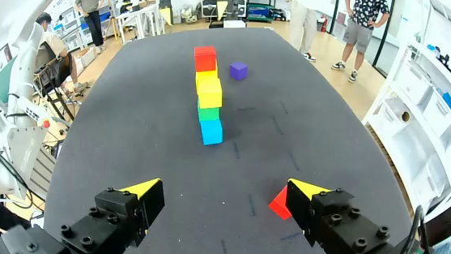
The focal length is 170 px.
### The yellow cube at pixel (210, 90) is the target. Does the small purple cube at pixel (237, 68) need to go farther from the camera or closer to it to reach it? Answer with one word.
closer

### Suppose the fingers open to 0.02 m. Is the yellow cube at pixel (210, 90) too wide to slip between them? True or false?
true

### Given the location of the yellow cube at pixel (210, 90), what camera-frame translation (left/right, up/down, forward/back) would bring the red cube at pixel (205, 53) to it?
0.011 m right, 0.057 m down, 0.012 m back

